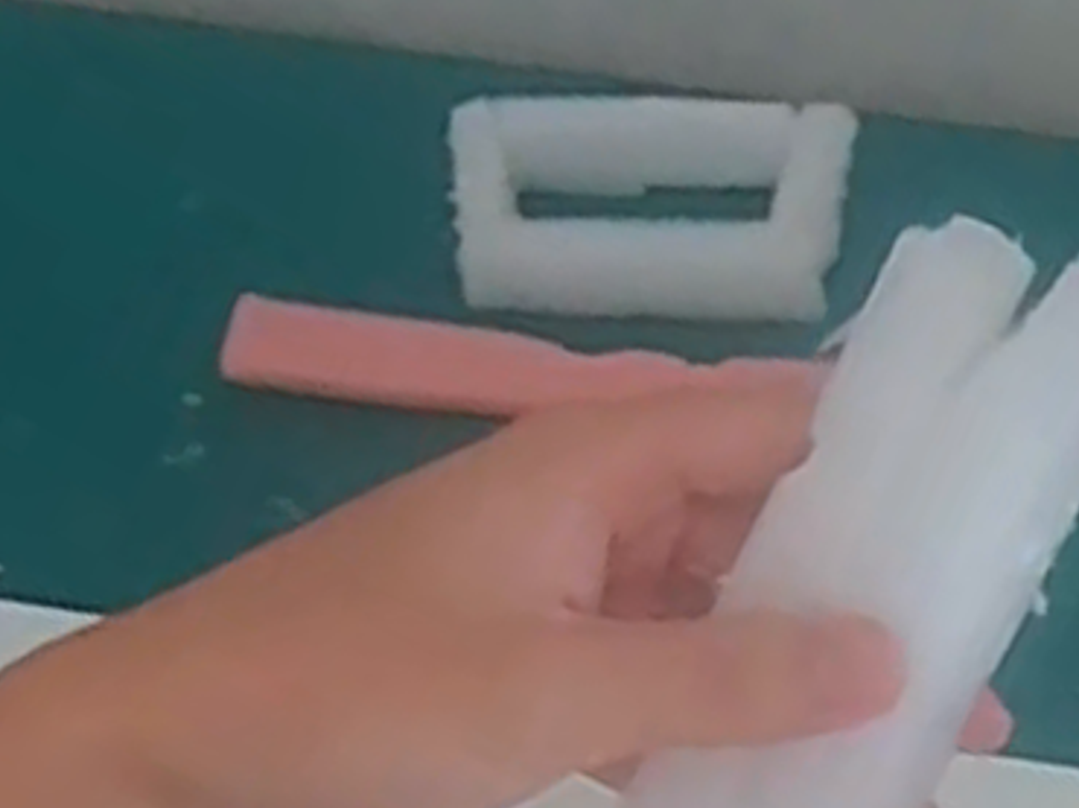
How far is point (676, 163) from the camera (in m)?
0.649
